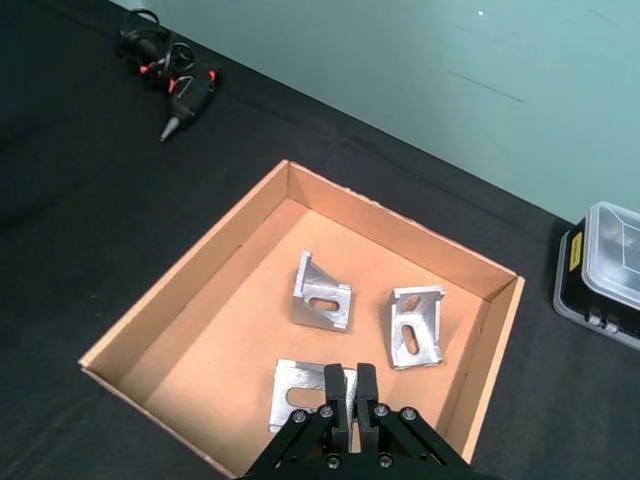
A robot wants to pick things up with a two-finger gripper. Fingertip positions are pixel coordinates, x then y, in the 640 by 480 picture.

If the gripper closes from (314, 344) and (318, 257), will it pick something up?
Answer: Yes

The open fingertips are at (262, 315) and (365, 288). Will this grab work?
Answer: Yes

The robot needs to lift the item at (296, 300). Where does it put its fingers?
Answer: [[305, 351], [318, 251]]

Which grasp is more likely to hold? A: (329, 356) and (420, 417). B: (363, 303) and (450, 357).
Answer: B

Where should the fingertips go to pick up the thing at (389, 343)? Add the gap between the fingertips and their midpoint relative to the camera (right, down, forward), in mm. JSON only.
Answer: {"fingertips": [[371, 334], [449, 326]], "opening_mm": 56, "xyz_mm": [63, 61, 268]}

